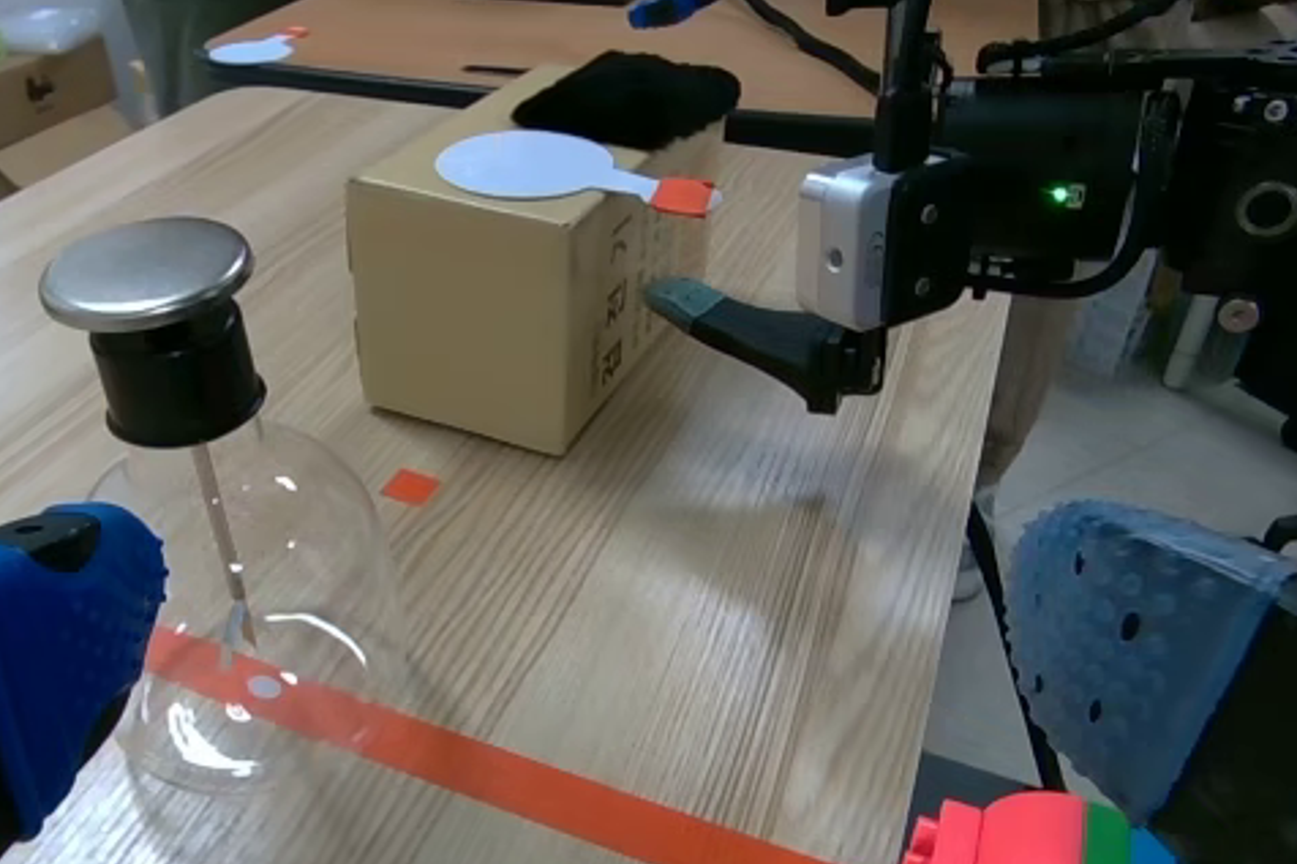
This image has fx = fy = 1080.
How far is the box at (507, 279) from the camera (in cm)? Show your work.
True size ≈ 13.2 cm
Endpoints: (395, 153), (609, 393)
Size in pixels = √((609 - 395)² + (393 - 153)²) = 322 px
Distance = focal length × true size / size in pixels = 1080 × 13.2 / 322 = 44.3 cm
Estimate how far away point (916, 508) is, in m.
0.413
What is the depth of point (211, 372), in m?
0.254
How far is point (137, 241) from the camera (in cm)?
25.8
